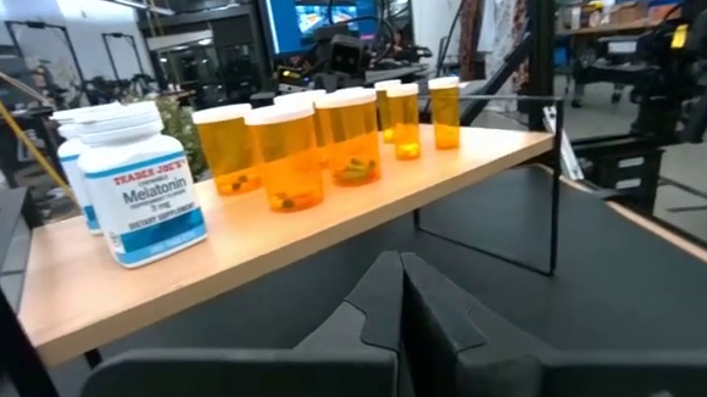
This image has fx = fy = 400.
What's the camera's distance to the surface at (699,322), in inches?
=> roughly 12.0 inches
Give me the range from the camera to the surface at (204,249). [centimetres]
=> roughly 22.0 centimetres
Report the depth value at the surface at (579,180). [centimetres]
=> roughly 62.2 centimetres
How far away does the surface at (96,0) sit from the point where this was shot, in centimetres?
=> roughly 380.2 centimetres
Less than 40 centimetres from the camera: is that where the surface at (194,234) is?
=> yep
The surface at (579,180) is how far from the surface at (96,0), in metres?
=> roughly 4.634 metres
